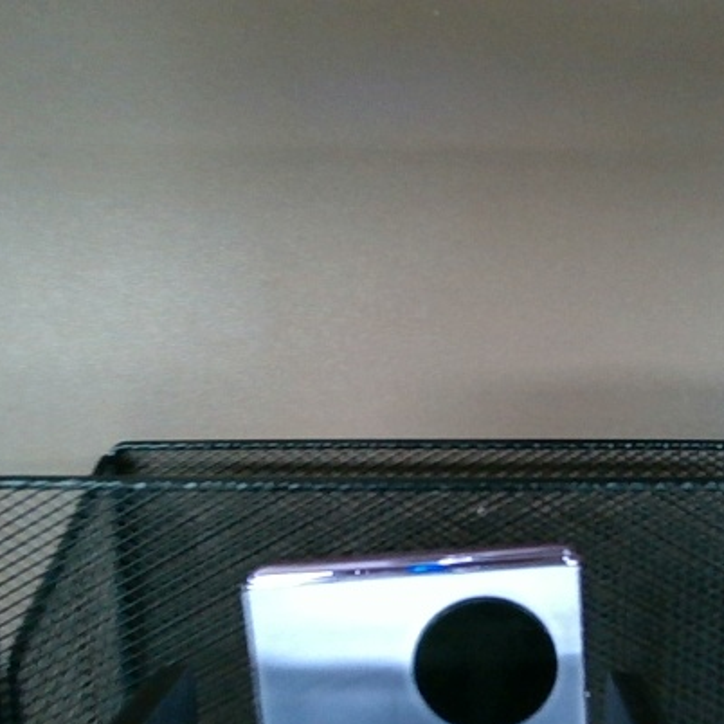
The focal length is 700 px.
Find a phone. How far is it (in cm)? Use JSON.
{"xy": [361, 667], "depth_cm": 15.3}
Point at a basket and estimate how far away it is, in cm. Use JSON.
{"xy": [467, 454], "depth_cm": 23.2}
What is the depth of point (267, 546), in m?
0.235
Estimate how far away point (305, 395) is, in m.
0.232
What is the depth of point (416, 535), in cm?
23.4
